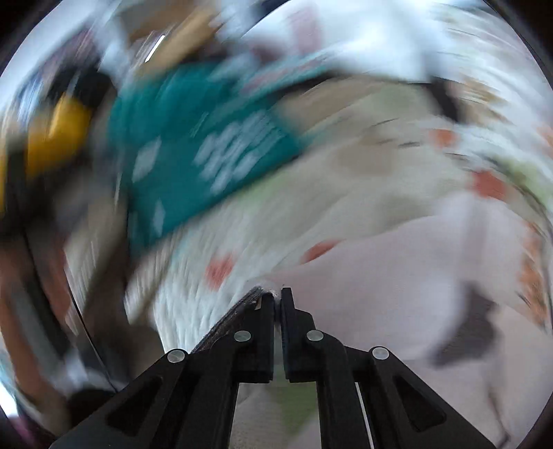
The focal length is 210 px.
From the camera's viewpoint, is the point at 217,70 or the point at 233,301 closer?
the point at 233,301

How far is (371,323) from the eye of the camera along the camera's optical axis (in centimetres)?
16.0

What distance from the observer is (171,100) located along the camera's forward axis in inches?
14.08

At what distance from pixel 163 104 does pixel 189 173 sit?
0.22m

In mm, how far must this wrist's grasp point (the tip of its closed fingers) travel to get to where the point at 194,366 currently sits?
71

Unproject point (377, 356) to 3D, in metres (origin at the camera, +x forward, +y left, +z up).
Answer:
(0.065, -0.040, -0.046)

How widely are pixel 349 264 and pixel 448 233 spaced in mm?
133

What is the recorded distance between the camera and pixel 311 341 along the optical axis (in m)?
0.08

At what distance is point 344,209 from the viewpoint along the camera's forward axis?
0.809 ft

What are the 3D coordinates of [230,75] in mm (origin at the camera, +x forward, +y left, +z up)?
(378, 99, 374)

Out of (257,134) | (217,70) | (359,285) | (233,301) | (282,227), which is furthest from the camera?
(217,70)

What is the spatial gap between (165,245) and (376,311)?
0.29 m

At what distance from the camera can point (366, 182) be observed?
0.26 m

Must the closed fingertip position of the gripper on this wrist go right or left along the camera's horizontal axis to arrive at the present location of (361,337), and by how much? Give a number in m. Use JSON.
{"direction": "right", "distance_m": 0.073}

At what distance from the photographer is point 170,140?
338mm

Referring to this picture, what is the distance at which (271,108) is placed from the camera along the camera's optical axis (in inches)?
12.94

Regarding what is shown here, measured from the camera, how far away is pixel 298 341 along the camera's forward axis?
8.1 centimetres

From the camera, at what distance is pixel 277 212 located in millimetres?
269

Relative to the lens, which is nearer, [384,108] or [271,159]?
[271,159]

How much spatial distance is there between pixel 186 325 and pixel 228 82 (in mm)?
478

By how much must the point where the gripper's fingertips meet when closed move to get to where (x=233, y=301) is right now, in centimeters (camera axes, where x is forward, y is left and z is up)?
(8.3, 4.3, -2.9)

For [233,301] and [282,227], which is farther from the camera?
[282,227]

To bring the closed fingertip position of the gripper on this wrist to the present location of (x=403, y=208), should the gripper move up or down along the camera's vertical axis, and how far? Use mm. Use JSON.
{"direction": "up", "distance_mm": 72}

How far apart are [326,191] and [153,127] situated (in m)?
0.39

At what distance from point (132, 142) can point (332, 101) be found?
17.91 inches

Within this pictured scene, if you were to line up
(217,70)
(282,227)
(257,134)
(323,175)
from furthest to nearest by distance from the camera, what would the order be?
(217,70) → (257,134) → (323,175) → (282,227)

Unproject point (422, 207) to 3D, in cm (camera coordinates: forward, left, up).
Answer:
(21.4, -18.4, 3.7)
